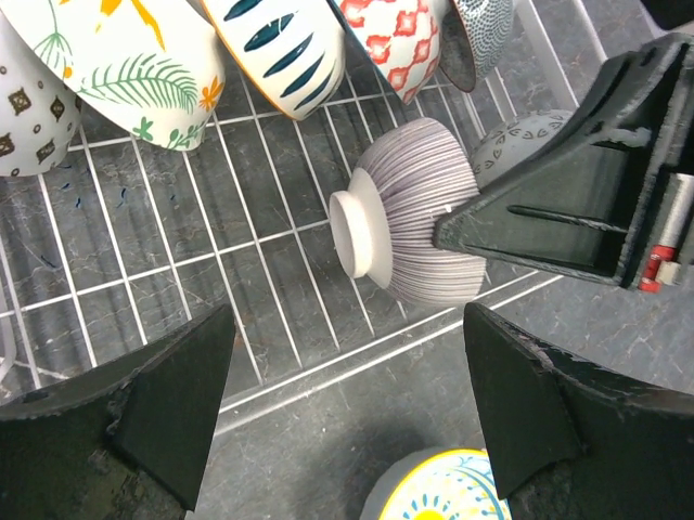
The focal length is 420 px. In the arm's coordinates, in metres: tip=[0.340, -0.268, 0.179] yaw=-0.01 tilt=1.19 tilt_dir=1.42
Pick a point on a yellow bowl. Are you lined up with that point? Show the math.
Yellow bowl: at (439, 497)
Going straight down, the gripper lands at: (271, 349)
Gap right in the image ≈ 0.114 m
Gap up in the image ≈ -0.100 m
Image right, in the arm's axes = (cos(yaw), sin(yaw)) = (cos(-0.01), sin(-0.01)) = (1.000, -0.010)
Image up, in the arm's axes = (-sin(yaw), cos(yaw)) = (0.010, 1.000)
Move = gap right * image right + gap up * image up = 0.114 * (1.000, -0.010) + (-0.100) * (0.010, 1.000) = (0.113, -0.101) m
Goal = tip + move = (0.340, -0.268) + (0.113, -0.101) = (0.453, -0.369) m
Length of the move = sqrt(0.113^2 + (-0.101)^2) = 0.152 m
Lined up (within 0.02 m)? 0.152 >= 0.02, so no
